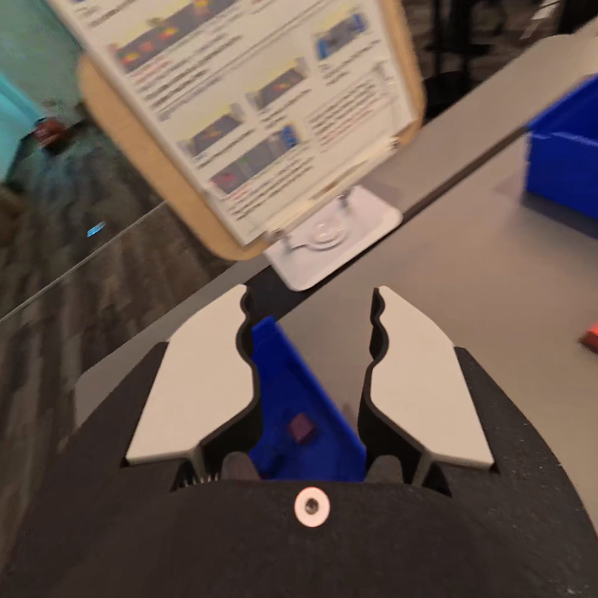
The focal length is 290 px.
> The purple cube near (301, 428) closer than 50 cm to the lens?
yes
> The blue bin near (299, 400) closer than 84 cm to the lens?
yes
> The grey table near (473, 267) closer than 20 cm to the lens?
no
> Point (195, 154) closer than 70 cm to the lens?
yes
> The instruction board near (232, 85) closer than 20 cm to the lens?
no
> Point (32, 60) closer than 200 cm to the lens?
no
